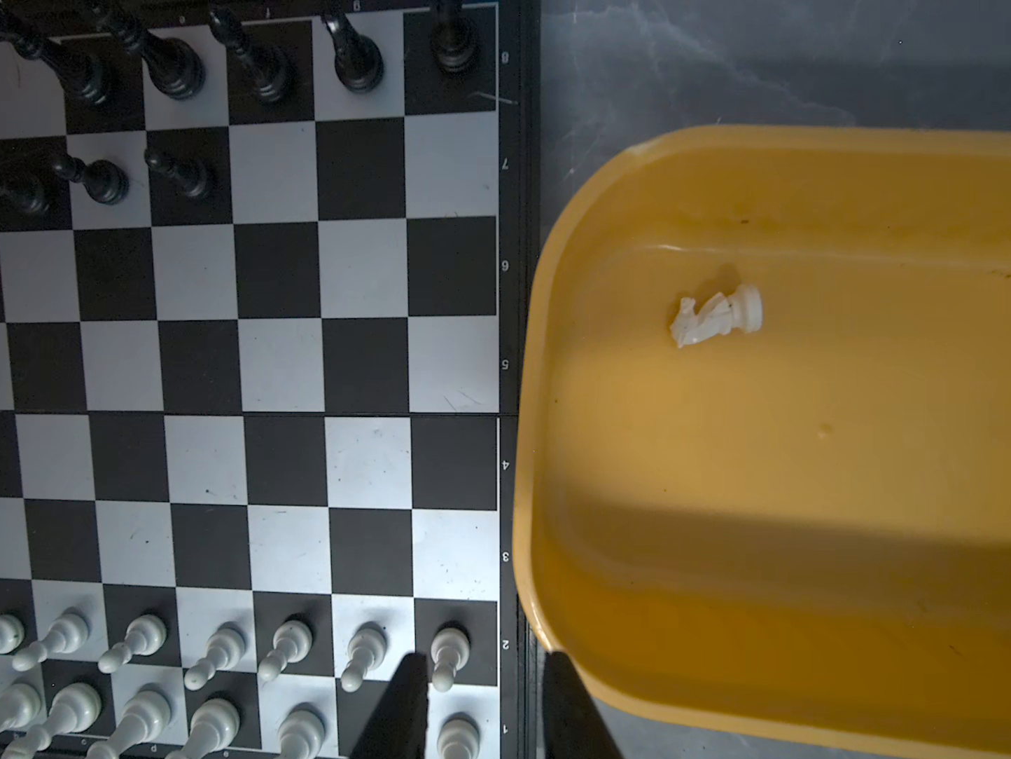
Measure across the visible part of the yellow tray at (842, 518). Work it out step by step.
Real size ≈ 16.3 cm
Edge pixels: (840, 746), (857, 130)
Apparent size = √((857 − 840)² + (746 − 130)²) = 616 px
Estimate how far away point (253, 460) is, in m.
0.199
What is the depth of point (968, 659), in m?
0.173
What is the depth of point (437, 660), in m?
0.187
